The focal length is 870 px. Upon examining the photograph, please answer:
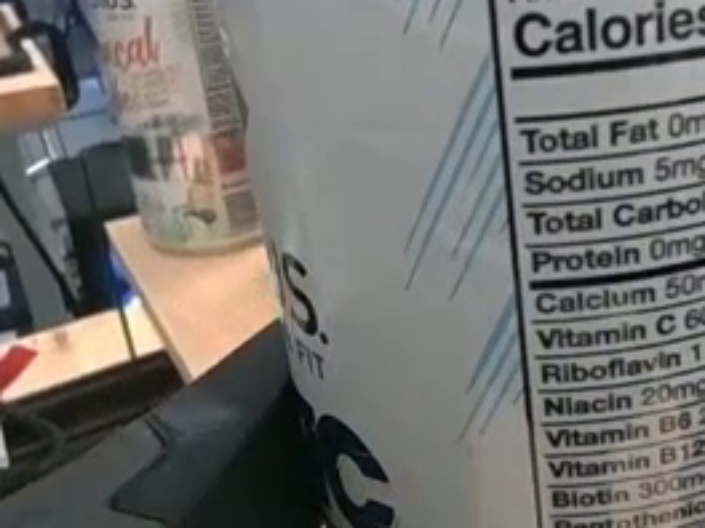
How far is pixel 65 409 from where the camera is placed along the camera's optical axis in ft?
1.682

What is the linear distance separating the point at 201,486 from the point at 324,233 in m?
0.021

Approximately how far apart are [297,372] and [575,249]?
3.3cm

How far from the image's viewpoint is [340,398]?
7.3 cm

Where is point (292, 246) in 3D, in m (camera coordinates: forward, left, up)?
(0.070, 0.004, 0.001)

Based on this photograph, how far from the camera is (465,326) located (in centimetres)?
6.2

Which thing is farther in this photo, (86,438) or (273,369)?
(86,438)

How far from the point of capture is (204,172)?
33.8 cm

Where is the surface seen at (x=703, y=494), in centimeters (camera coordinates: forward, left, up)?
(6.7, -2.8, -1.9)

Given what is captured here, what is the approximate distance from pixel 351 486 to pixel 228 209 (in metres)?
0.274

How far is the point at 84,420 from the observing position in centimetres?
50.9

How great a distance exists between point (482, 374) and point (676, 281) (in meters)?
0.016

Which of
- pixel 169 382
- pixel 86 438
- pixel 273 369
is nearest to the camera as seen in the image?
pixel 273 369

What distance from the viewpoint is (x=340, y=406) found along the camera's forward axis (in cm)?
7.4

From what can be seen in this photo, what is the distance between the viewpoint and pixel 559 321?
61 mm

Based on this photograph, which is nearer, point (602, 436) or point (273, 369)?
point (602, 436)

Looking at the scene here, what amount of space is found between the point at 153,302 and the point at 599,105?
286mm

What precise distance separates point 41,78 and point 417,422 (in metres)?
1.454

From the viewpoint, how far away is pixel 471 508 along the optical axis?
69 millimetres

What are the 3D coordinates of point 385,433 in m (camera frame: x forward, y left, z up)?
(0.070, -0.003, -0.013)

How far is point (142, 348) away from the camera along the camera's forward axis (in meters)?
0.582

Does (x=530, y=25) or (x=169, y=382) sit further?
(x=169, y=382)

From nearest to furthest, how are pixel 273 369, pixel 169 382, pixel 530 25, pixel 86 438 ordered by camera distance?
pixel 530 25 < pixel 273 369 < pixel 86 438 < pixel 169 382
